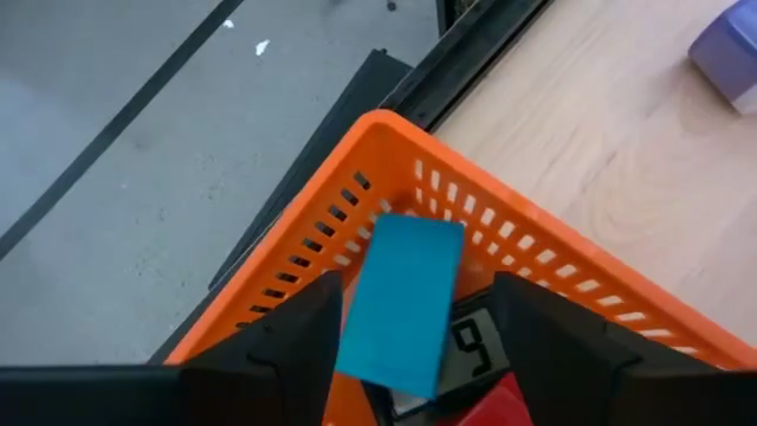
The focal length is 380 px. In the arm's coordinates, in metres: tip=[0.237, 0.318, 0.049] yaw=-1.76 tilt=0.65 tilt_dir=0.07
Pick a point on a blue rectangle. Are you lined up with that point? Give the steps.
Blue rectangle: pixel (395, 329)
Where the gripper would land if it went straight down: (423, 290)
Error right in the picture ≈ -0.010 m
Error up in the picture ≈ -0.013 m
Picture right, in the arm's axes = (cos(yaw), sin(yaw)) = (cos(-1.76), sin(-1.76)) = (-0.188, -0.982)
Picture up, in the arm's axes = (-sin(yaw), cos(yaw)) = (0.982, -0.188)
Move = error right × picture right + error up × picture up = -0.010 × (-0.188, -0.982) + (-0.013) × (0.982, -0.188) = (-0.011, 0.012) m
Target = tip + move = (0.237, 0.318) + (-0.011, 0.012) = (0.226, 0.330) m
Distance to move = √((-0.011)² + 0.012²) = 0.016 m
Lined up (within 0.02 m)? 0.016 < 0.02, so yes
